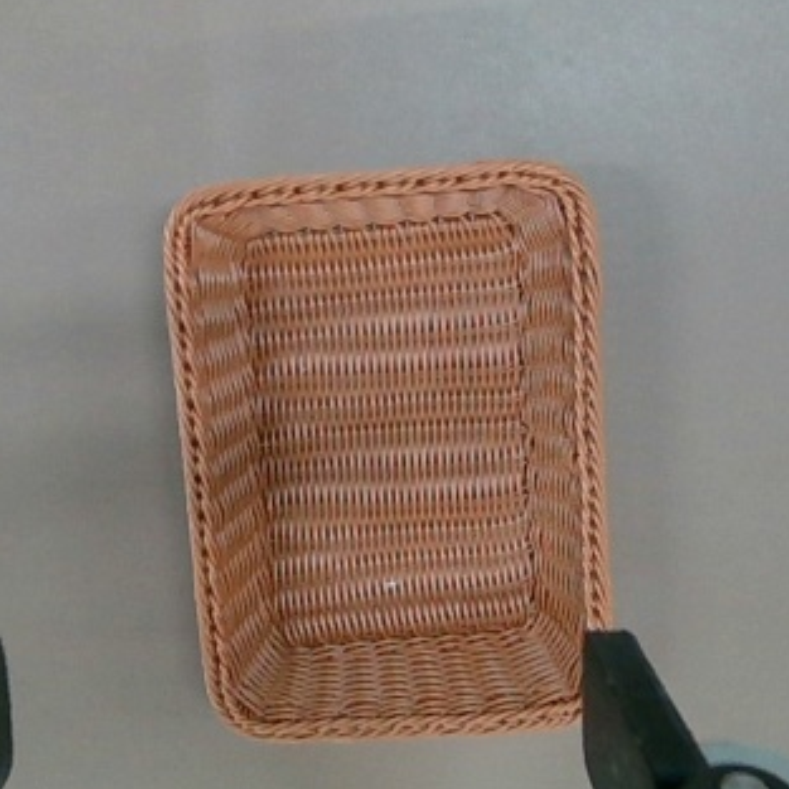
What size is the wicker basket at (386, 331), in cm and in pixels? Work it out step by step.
Real size ≈ 32.8 cm
Opposite edges: (374, 175), (417, 733)
Size in the image = √((417 - 374)² + (733 - 175)²) = 560 px
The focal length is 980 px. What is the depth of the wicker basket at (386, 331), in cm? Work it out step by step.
Depth = focal length × real size / size in the image = 980 × 32.8 / 560 = 57.4 cm
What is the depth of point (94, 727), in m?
0.650
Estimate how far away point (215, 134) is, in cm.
59.3
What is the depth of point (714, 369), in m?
0.598
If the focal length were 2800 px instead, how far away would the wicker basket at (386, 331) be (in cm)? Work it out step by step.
Depth = focal length × real size / size in the image = 2800 × 32.8 / 560 = 164.0 cm
